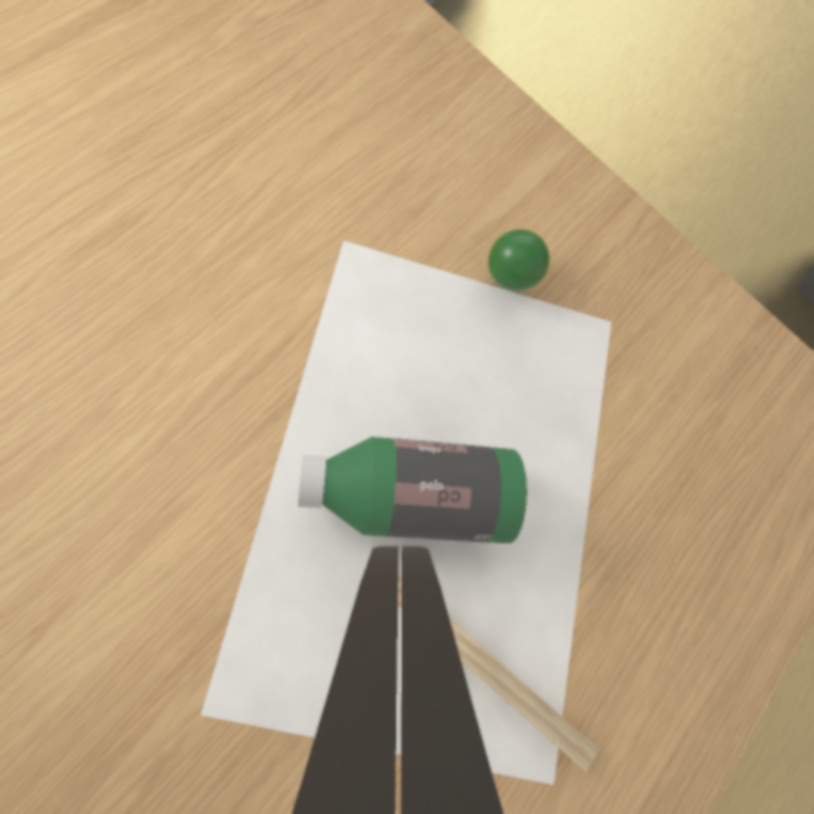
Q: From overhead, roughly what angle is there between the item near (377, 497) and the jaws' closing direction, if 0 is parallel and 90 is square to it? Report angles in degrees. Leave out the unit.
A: 3
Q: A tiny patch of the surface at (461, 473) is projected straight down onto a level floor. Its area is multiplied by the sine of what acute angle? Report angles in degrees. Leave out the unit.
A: 76
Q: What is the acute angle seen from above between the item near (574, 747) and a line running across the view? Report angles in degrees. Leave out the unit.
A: 40
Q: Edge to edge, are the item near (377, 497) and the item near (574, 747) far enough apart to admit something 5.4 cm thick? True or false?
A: False.
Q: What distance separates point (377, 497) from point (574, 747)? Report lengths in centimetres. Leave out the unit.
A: 19.3
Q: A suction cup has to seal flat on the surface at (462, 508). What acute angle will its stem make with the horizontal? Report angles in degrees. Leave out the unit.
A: 65
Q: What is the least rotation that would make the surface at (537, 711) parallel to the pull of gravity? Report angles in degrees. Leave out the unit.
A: 90
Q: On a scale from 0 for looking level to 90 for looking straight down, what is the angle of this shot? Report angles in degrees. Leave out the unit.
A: 72
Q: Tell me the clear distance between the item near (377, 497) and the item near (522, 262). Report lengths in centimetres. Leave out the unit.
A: 11.6
